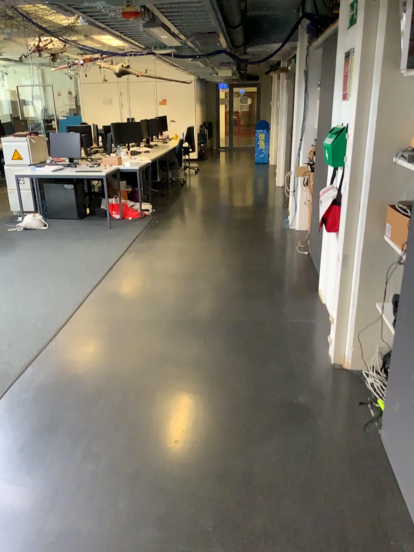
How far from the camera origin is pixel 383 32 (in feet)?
7.01

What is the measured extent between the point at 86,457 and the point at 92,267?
2672mm

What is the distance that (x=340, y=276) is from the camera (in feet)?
8.59

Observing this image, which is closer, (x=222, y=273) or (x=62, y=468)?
(x=62, y=468)

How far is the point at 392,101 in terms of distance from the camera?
222 cm

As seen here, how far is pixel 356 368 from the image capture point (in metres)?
2.77

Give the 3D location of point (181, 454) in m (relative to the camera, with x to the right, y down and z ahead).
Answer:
(-0.12, 0.86, 2.13)

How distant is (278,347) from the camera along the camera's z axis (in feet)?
10.1

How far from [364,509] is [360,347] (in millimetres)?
1063

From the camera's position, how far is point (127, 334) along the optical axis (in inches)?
129

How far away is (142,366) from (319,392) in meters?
1.08

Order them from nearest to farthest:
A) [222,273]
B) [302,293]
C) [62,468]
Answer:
[62,468] < [302,293] < [222,273]

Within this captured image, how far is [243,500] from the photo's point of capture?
1.88 metres

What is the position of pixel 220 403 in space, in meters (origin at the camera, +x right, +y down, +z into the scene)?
(0.08, 0.73, 2.51)

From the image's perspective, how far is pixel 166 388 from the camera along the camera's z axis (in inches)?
104

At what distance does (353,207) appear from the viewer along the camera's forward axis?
2.47m

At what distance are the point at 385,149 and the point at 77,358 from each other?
221cm

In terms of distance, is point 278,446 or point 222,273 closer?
point 278,446

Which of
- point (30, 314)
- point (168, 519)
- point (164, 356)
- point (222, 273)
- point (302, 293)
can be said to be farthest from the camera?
point (222, 273)

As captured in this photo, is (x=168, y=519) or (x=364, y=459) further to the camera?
(x=364, y=459)

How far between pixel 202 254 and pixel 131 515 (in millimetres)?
3322

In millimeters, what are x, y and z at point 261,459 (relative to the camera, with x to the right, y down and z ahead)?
(251, 869, 2102)

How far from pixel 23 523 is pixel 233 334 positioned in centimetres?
180
